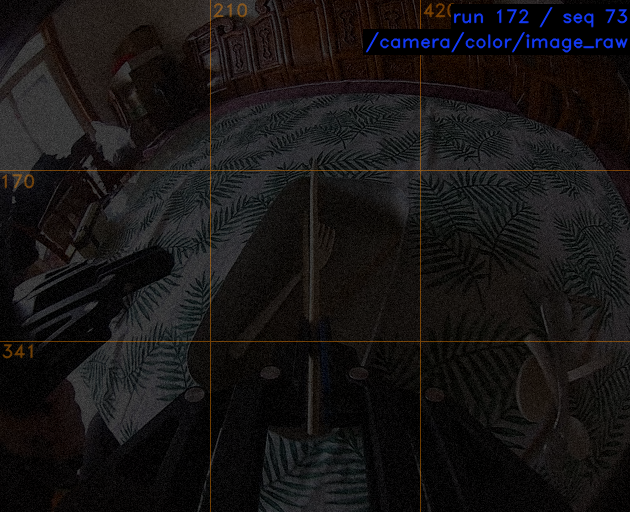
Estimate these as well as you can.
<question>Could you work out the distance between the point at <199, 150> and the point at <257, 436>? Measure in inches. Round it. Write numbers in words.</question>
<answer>twenty-five inches</answer>
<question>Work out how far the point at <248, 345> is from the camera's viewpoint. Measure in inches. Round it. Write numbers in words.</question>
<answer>eight inches</answer>
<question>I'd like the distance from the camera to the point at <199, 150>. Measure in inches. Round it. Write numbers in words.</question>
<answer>twenty inches</answer>
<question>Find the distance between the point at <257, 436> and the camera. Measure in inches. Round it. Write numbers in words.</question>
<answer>two inches</answer>
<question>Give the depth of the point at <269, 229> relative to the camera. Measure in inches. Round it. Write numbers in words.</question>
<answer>nine inches</answer>
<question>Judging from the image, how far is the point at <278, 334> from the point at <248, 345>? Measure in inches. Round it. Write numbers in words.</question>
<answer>one inch</answer>
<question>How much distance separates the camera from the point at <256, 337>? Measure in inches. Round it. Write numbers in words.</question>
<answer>eight inches</answer>
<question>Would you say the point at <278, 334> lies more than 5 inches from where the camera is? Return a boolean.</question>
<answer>true</answer>
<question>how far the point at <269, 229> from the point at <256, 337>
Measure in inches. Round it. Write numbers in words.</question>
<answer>four inches</answer>
